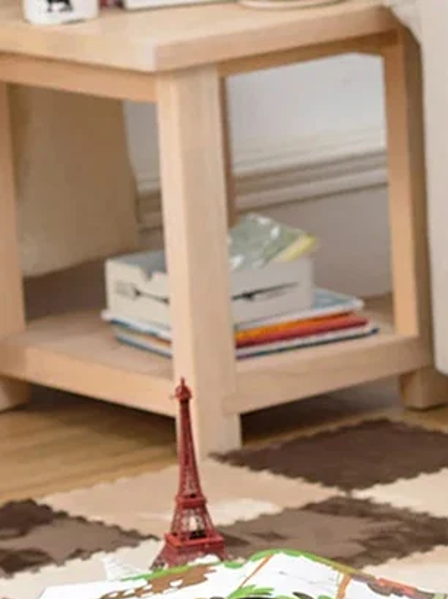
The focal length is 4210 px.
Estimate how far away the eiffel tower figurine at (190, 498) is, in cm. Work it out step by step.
Endpoints: (183, 380), (158, 568)
Real size ≈ 20.0 cm
Size in the image = √((183 − 158)² + (568 − 380)²) = 190 px
Distance from the camera = focal length × real size / size in the image = 4210 × 20.0 / 190 = 443.2 cm
